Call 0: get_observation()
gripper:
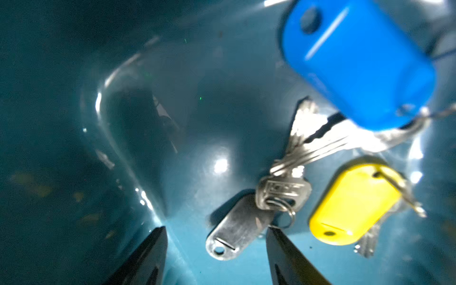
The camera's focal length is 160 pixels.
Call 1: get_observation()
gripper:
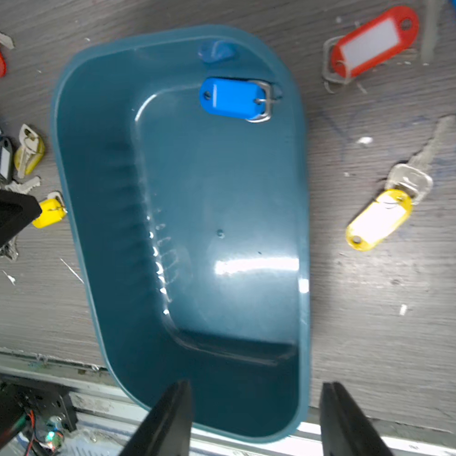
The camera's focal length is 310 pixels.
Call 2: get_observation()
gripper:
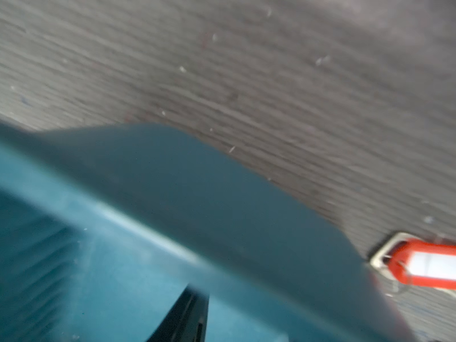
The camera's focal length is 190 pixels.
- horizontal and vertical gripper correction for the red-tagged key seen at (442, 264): Right by 9cm and up by 1cm
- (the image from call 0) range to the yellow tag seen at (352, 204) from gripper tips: 7cm
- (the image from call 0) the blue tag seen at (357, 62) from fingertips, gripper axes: Right by 4cm, up by 9cm and back by 1cm
